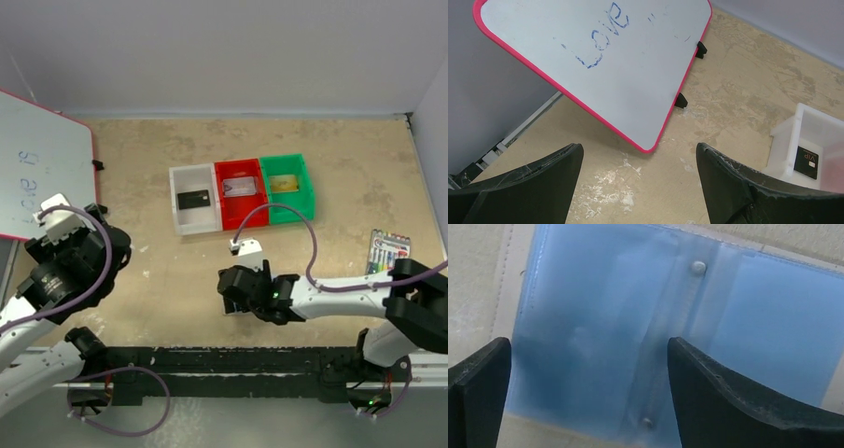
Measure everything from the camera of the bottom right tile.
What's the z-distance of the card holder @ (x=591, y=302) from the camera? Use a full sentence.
The distance between the lens and the card holder @ (x=591, y=302) is 6.1 in.

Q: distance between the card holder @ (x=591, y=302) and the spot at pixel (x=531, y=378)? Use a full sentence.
The straight-line distance between the card holder @ (x=591, y=302) and the spot at pixel (x=531, y=378) is 1.8 in.

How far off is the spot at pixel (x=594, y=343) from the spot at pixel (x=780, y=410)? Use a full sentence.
Measured point to point, the spot at pixel (x=780, y=410) and the spot at pixel (x=594, y=343) are 3.7 in apart.

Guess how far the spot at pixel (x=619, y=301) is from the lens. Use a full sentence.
The spot at pixel (x=619, y=301) lies at roughly 6.1 in from the camera.

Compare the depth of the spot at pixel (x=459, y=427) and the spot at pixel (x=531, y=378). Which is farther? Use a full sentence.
Between the spot at pixel (x=531, y=378) and the spot at pixel (x=459, y=427), the one that lies farther from the camera is the spot at pixel (x=531, y=378).

